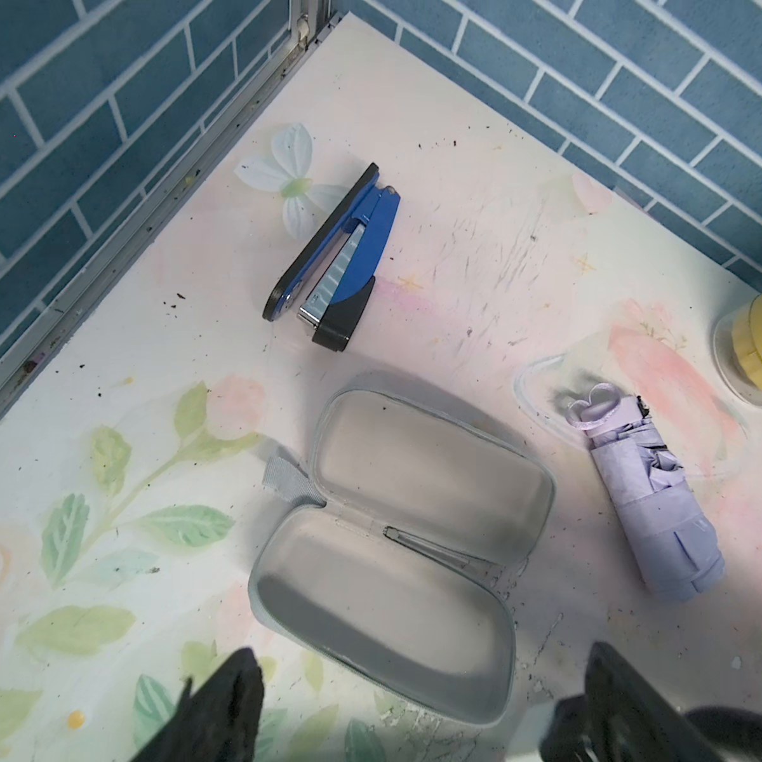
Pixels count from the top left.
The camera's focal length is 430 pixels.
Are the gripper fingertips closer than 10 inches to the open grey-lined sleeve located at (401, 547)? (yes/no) yes
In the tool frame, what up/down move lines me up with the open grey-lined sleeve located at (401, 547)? down: 5.3 inches
